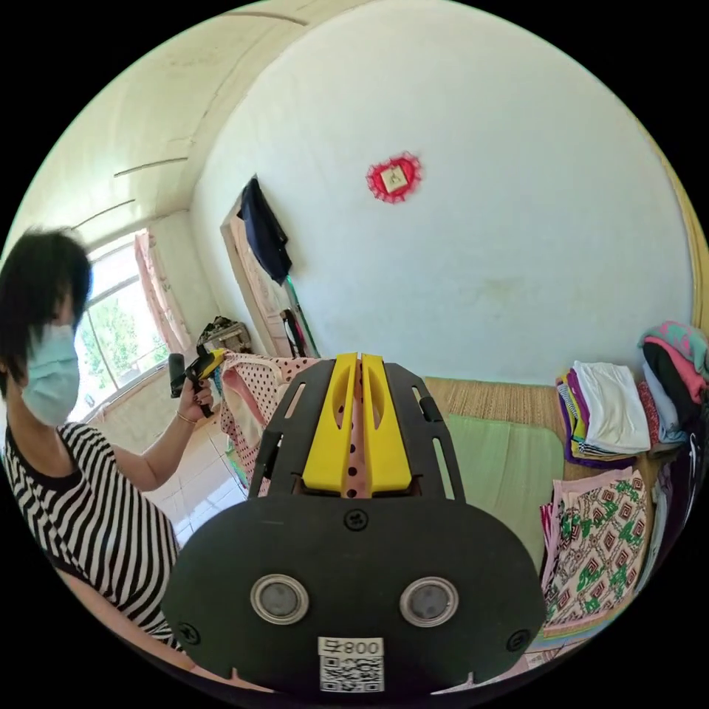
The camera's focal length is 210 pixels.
The image puts pixel x=510, y=417 at a depth of 705 mm.
Going straight from pixel x=510, y=417 to pixel x=491, y=478 covers 303 mm.
Of pixel x=491, y=478 and pixel x=388, y=532, the more distant from the viewpoint is pixel x=491, y=478.
Between pixel x=369, y=328 and pixel x=174, y=343, the distance is 2701 mm.
Pixel x=367, y=288 sits 1119 mm from the camera.
The actual distance between pixel x=367, y=288 and pixel x=346, y=175 is close to 648 mm.
In terms of distance to the camera, between pixel x=346, y=175 and pixel x=174, y=343 the larger belongs to pixel x=174, y=343.
The distance from the camera to pixel x=369, y=328 is 1249 mm.
